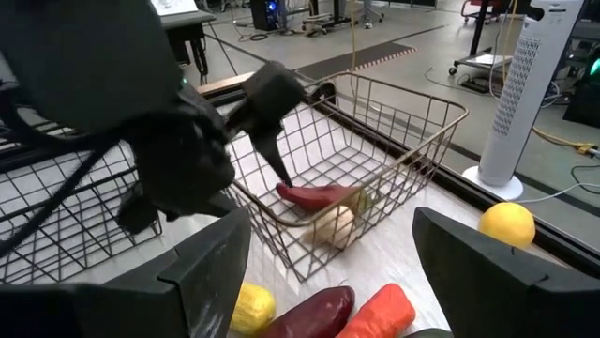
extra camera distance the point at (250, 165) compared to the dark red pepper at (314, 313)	259 millimeters.
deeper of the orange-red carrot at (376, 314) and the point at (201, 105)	The orange-red carrot at (376, 314).
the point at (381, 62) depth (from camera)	3565 millimeters.
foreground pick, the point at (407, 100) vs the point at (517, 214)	The point at (517, 214).
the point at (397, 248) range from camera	373 millimeters.
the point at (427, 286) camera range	329 millimeters.
